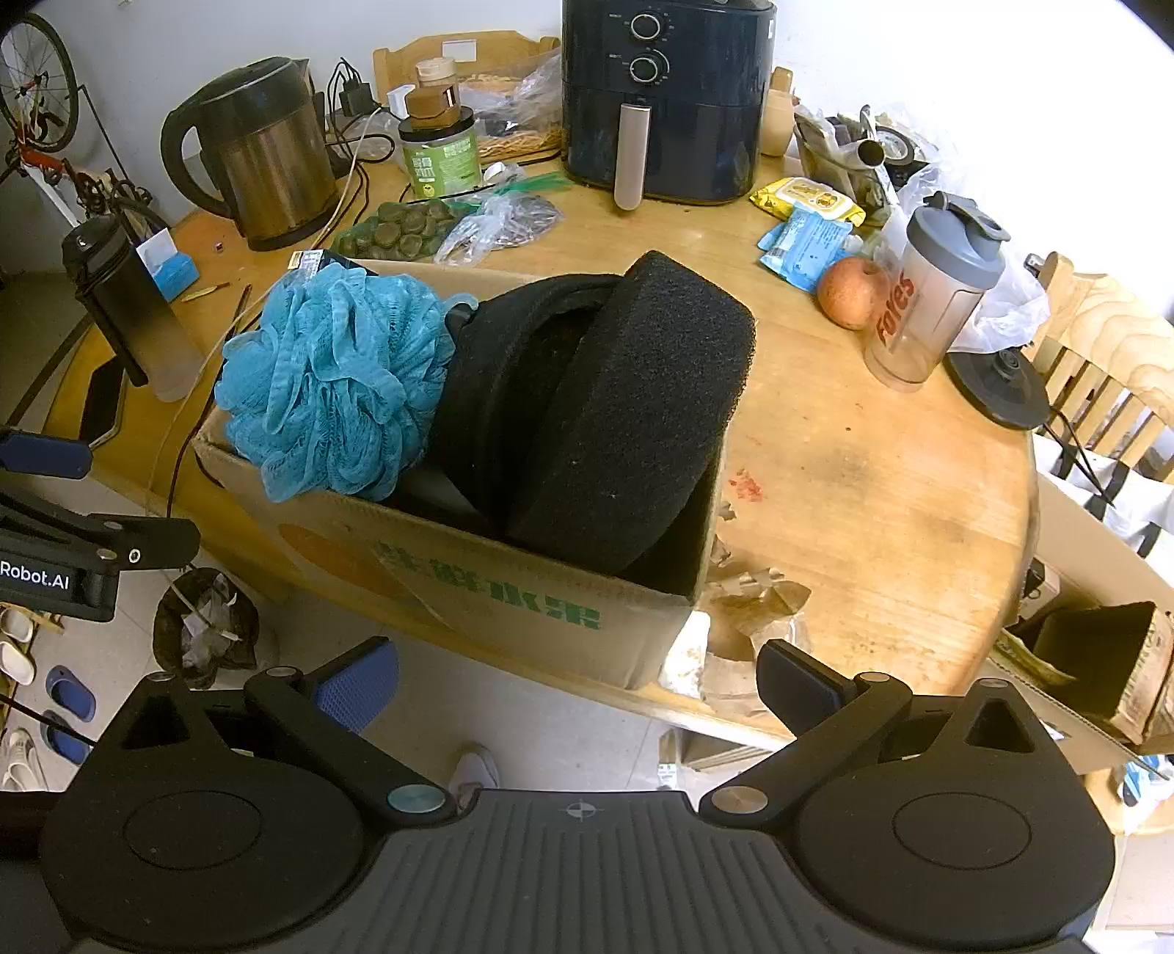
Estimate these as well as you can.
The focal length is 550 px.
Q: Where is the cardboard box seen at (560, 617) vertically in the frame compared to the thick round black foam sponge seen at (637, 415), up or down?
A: Down.
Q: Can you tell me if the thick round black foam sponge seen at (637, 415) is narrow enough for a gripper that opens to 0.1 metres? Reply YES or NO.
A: YES.
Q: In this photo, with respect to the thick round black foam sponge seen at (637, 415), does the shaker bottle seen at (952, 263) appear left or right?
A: Right.
